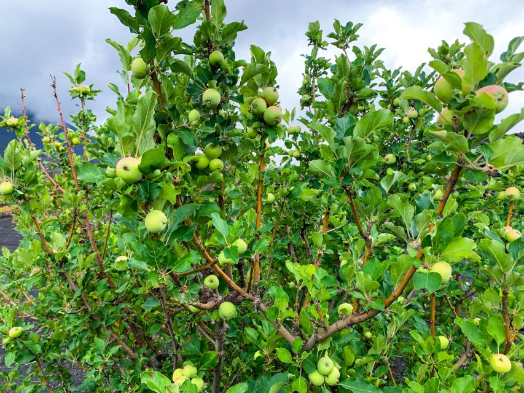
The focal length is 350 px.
The camera sees the unripe apple @ <448, 88> at a depth of 0.544 m.
The green leaf @ <144, 122> has a depth from the camera of 0.603 m.
The brown branch @ <397, 291> lies at roughly 0.596 m from the camera.
Between the spot at <207, 148> and the spot at <134, 174>, the one that comes first in depth is the spot at <134, 174>.
